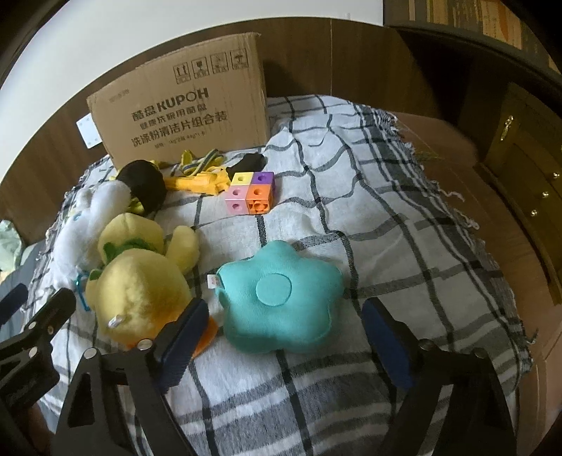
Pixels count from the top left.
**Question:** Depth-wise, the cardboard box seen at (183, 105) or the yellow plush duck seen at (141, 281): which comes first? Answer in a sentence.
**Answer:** Pretty sure it's the yellow plush duck.

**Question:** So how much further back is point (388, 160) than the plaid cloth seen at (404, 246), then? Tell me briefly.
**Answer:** 80 mm more distance.

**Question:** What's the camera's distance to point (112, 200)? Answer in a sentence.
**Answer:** The depth is 136 mm.

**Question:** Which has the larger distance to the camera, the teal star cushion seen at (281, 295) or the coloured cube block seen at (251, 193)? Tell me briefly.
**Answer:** Farther: the coloured cube block

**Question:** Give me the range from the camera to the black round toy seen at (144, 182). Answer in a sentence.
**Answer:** That's 182 mm.

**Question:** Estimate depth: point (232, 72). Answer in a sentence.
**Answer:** I'd say 177 mm.

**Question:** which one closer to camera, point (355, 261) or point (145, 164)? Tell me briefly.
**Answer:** Should be point (355, 261).

